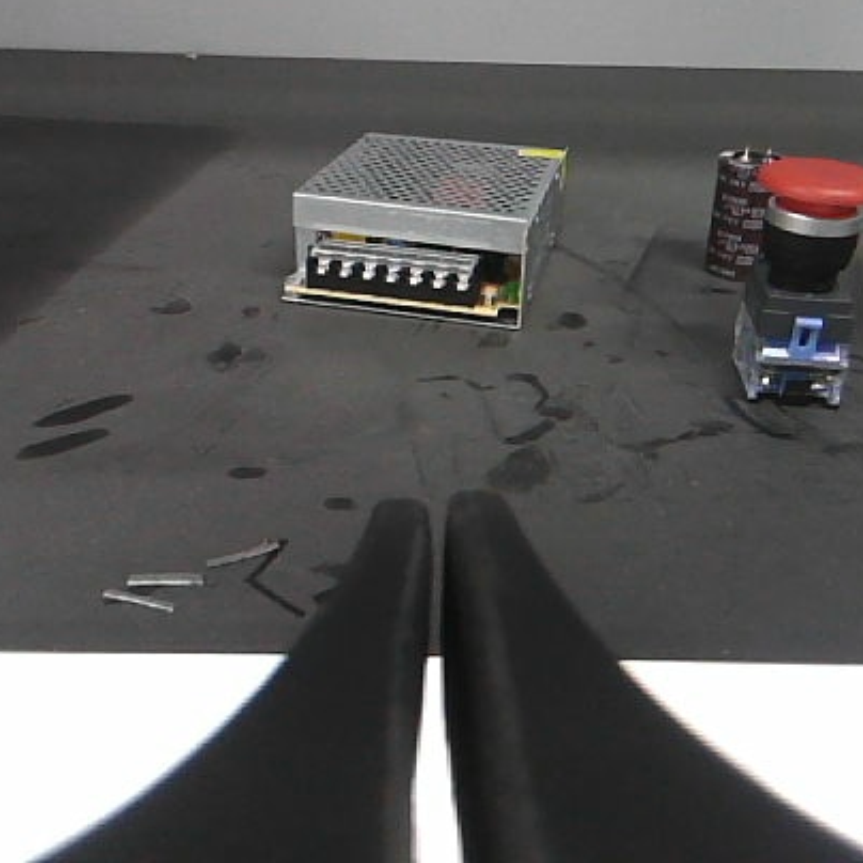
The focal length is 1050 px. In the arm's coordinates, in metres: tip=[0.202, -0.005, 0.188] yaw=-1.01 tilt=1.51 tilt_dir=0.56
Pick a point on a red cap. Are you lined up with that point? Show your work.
Red cap: at (821, 189)
Where the gripper would land, going straight down: below the image
Offset right in the image ~ 0.123 m
Offset up in the image ~ 0.216 m
Image right, in the arm's axes = (cos(yaw), sin(yaw)) = (cos(-1.01), sin(-1.01)) = (0.532, -0.847)
Image up, in the arm's axes = (-sin(yaw), cos(yaw)) = (0.847, 0.532)
Move = offset right * image right + offset up * image up = 0.123 * (0.532, -0.847) + 0.216 * (0.847, 0.532) = (0.248, 0.011) m
New position = tip + move = (0.202, -0.005) + (0.248, 0.011) = (0.450, 0.006) m
Length of the move = sqrt(0.248**2 + 0.011**2) = 0.248 m
Lined up (within 0.02 m)? 0.248 >= 0.02, so no
